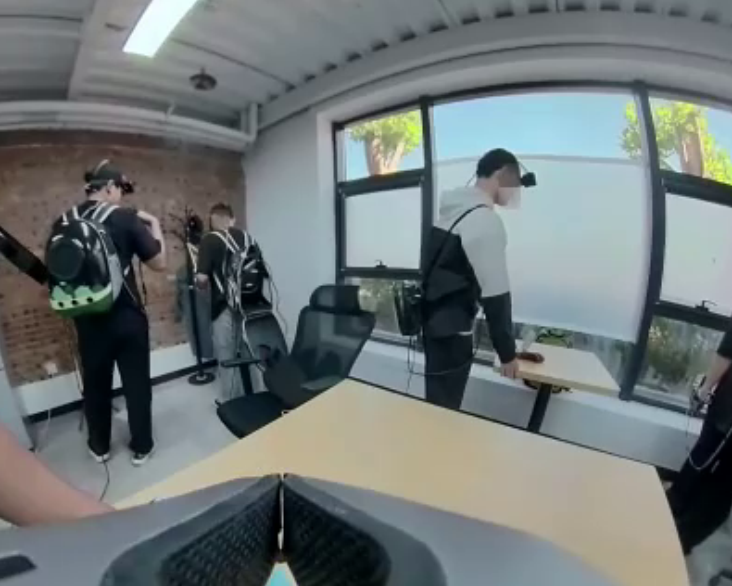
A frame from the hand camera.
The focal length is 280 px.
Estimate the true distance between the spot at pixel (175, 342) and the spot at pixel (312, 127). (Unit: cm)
Around 259.7 cm.
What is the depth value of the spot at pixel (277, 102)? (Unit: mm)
2589 mm.
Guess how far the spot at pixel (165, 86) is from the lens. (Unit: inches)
Maybe 73.0 in.
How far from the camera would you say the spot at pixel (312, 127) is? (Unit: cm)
Close to 258.8 cm.
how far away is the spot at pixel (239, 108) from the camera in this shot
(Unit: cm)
263.3 cm.
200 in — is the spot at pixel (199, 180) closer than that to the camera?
yep
